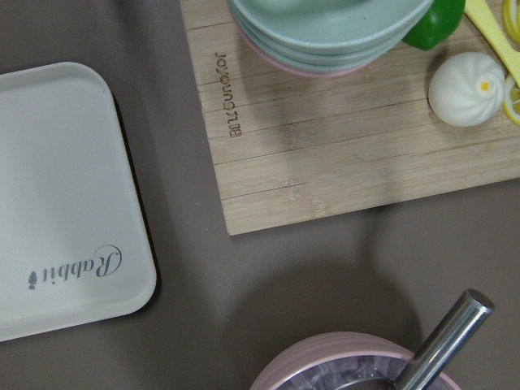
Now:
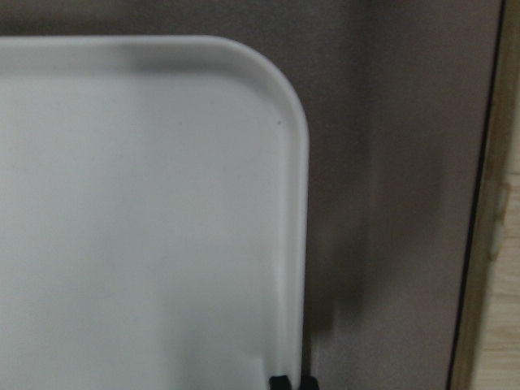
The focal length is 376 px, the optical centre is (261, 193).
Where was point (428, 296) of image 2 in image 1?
[195, 152]
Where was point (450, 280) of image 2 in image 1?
[203, 142]
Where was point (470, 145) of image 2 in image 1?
[190, 80]
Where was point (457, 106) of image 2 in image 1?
[179, 65]
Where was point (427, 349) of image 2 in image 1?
[204, 178]
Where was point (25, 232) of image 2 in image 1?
[7, 158]
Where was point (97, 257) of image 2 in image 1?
[40, 162]
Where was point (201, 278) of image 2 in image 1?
[88, 162]
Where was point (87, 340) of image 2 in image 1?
[44, 204]
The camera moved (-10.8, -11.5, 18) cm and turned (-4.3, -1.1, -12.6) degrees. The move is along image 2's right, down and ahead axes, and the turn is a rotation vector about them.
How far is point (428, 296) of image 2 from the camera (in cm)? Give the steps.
Match in image 1: (195, 152)
Lens distortion: small
Without the rotation = (195, 152) rotated by (4.3, 1.1, 12.6) degrees = (215, 111)
Shift in x = 215 − 428 = -213 px
Pixels from centre = 215 − 261 = -46 px
Depth = (focal length × move right − pixels from centre × move ahead) / shift = (376 × (-10.8) − (-46) × 18) / (-213) = (-4060.8 − (-828)) / (-213) = -3232.8 / (-213) = 15.2 cm
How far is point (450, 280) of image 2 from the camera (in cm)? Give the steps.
Match in image 1: (203, 142)
Lens distortion: small
Without the rotation = (203, 142) rotated by (4.3, 1.1, 12.6) degrees = (225, 102)
Shift in x = 225 − 450 = -225 px
Pixels from centre = 225 − 261 = -36 px
Depth = (focal length × move right − pixels from centre × move ahead) / shift = (376 × (-10.8) − (-36) × 18) / (-225) = (-4060.8 − (-648)) / (-225) = -3412.8 / (-225) = 15.2 cm
